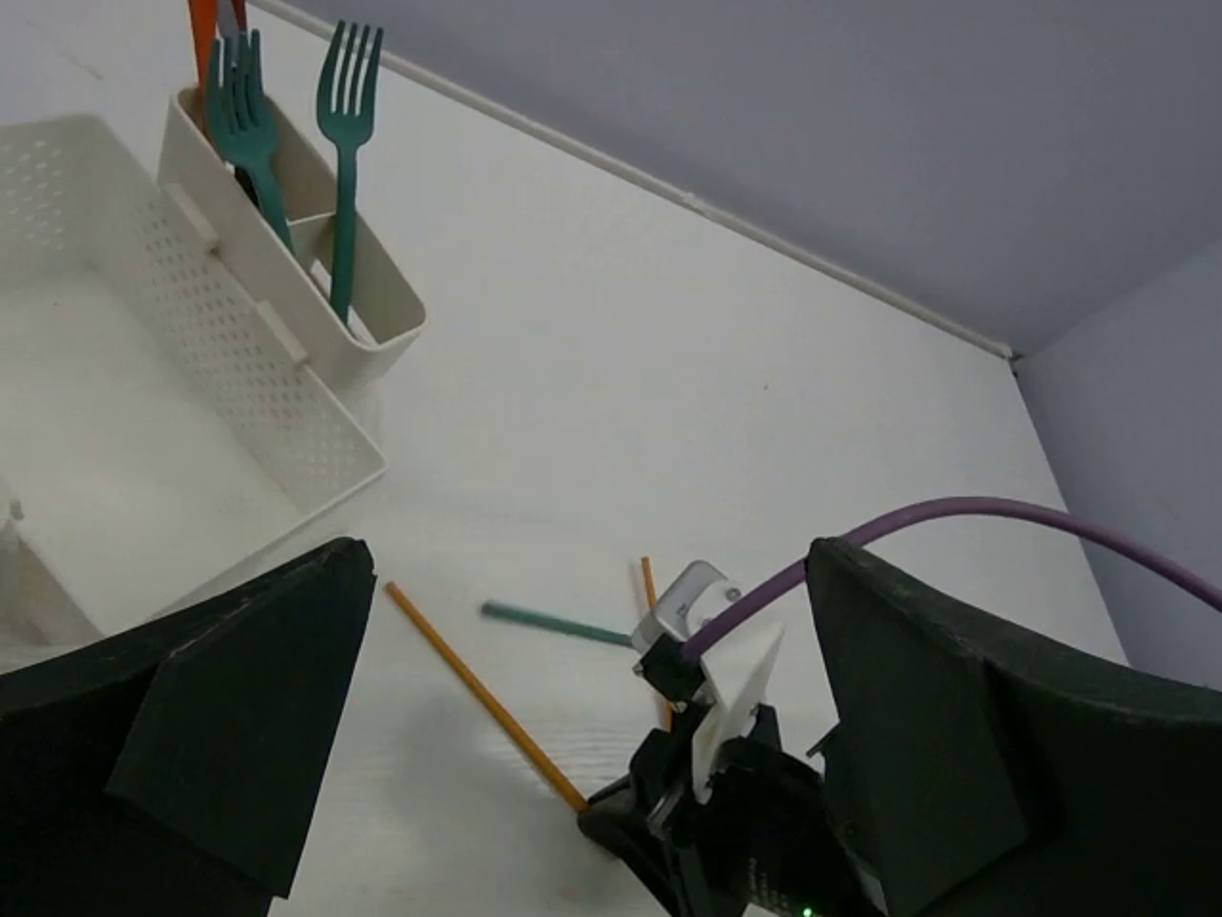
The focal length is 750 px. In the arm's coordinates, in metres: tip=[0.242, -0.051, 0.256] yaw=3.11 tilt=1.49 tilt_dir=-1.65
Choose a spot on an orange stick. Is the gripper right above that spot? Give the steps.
Orange stick: at (527, 746)
Spot straight below the gripper: (317, 774)
Gap right in the picture ≈ 0.101 m
Gap up in the picture ≈ 0.024 m
Picture right, in the arm's axes = (cos(yaw), sin(yaw)) = (cos(3.11), sin(3.11)) = (-1.000, 0.032)
Picture up, in the arm's axes = (-sin(yaw), cos(yaw)) = (-0.032, -1.000)
Move = gap right × picture right + gap up × picture up = 0.101 × (-1.000, 0.032) + 0.024 × (-0.032, -1.000) = (-0.102, -0.021) m
New position = tip + move = (0.242, -0.051) + (-0.102, -0.021) = (0.140, -0.072) m
Length of the move = √((-0.102)² + (-0.021)²) = 0.104 m
Lined up (within 0.02 m)? 0.104 ≥ 0.02, so no
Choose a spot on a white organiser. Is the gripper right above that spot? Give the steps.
White organiser: at (176, 453)
Spot straight below the gripper: (317, 774)
Gap right in the picture ≈ -0.096 m
Gap up in the picture ≈ 0.136 m
Picture right, in the arm's axes = (cos(yaw), sin(yaw)) = (cos(3.11), sin(3.11)) = (-1.000, 0.032)
Picture up, in the arm's axes = (-sin(yaw), cos(yaw)) = (-0.032, -1.000)
Move = gap right × picture right + gap up × picture up = -0.096 × (-1.000, 0.032) + 0.136 × (-0.032, -1.000) = (0.092, -0.139) m
New position = tip + move = (0.242, -0.051) + (0.092, -0.139) = (0.334, -0.190) m
Length of the move = √(0.092² + (-0.139)²) = 0.167 m
Lined up (within 0.02 m)? 0.167 ≥ 0.02, so no
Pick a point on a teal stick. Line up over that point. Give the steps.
Teal stick: at (493, 610)
Spot straight below the gripper: (317, 774)
Gap right in the picture ≈ 0.076 m
Gap up in the picture ≈ 0.094 m
Picture right, in the arm's axes = (cos(yaw), sin(yaw)) = (cos(3.11), sin(3.11)) = (-1.000, 0.032)
Picture up, in the arm's axes = (-sin(yaw), cos(yaw)) = (-0.032, -1.000)
Move = gap right × picture right + gap up × picture up = 0.076 × (-1.000, 0.032) + 0.094 × (-0.032, -1.000) = (-0.079, -0.092) m
New position = tip + move = (0.242, -0.051) + (-0.079, -0.092) = (0.163, -0.143) m
Length of the move = √((-0.079)² + (-0.092)²) = 0.121 m
Lined up before the move (within 0.02 m)? 0.121 ≥ 0.02, so no
